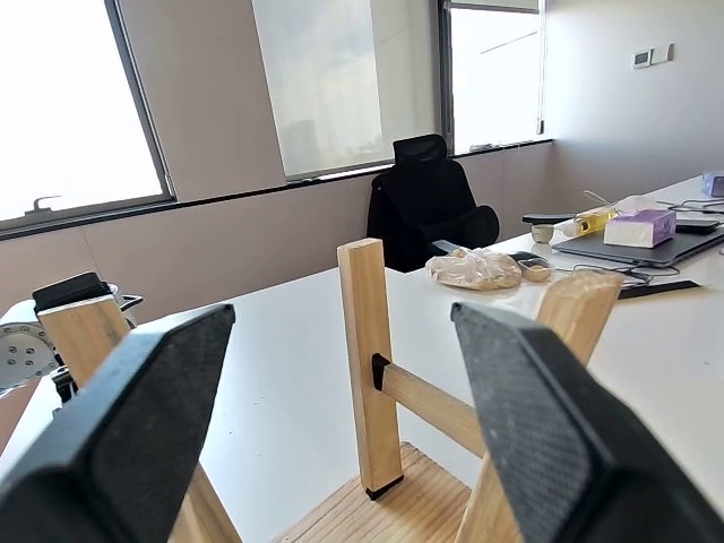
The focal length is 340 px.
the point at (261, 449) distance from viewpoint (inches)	15.4
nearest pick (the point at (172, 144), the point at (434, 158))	point at (172, 144)
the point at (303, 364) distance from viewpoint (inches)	21.5
